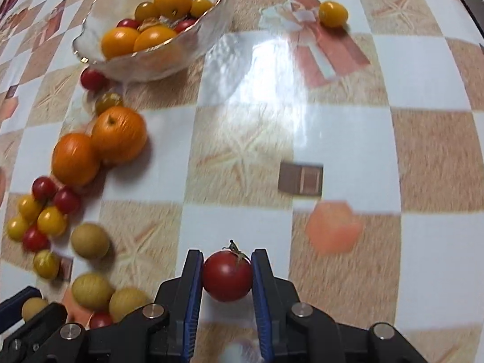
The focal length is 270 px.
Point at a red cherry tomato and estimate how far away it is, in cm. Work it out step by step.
Position in the image: (228, 268)
Opposite edges: (206, 290), (248, 261)
Apparent span = sqrt((248 - 206)**2 + (290 - 261)**2) = 51 px
Real span ~ 2.1 cm
Depth = focal length * real span / apparent span = 270 * 2.1 / 51 = 11.1 cm
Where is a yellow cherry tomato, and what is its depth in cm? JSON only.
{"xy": [332, 13], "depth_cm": 15.5}
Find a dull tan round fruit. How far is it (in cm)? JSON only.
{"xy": [92, 291], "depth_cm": 13.9}
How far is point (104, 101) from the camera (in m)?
0.17
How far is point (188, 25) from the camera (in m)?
0.17
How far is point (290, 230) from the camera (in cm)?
14.3
